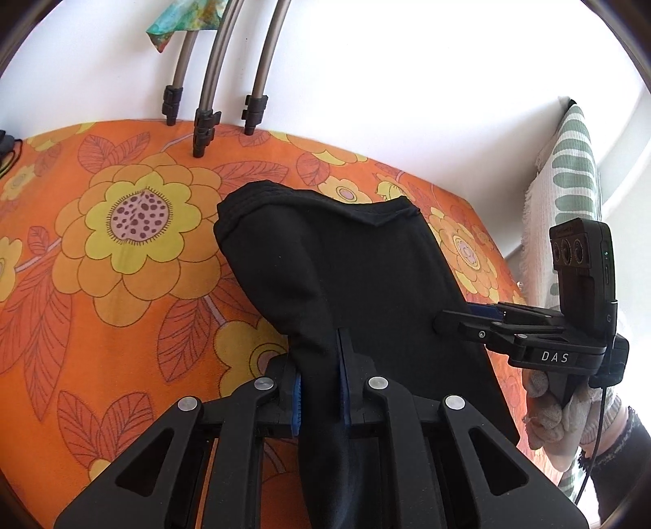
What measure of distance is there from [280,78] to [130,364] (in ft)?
1.063

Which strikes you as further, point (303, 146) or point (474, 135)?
point (474, 135)

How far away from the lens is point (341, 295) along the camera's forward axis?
6.06 inches

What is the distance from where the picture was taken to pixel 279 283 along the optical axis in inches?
4.46

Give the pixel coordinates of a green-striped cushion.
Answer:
[570,183]

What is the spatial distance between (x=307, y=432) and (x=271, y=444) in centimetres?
4.1

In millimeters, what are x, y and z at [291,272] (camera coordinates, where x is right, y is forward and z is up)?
(-13, 114, -1)

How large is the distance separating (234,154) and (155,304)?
18.6cm

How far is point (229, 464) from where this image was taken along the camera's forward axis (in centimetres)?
4.3

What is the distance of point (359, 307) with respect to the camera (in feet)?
0.515

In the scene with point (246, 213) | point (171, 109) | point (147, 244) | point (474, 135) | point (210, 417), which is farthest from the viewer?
point (474, 135)

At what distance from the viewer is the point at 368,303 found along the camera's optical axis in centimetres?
16.0

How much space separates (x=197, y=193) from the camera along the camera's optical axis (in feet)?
0.622

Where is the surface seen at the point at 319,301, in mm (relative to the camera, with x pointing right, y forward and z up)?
(0, 113, -14)

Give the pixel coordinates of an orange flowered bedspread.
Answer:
(102,326)

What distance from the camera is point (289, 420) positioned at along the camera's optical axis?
0.066m

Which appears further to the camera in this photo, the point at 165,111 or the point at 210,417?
the point at 165,111

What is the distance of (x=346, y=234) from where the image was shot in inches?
6.53

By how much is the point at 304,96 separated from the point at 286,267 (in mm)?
271
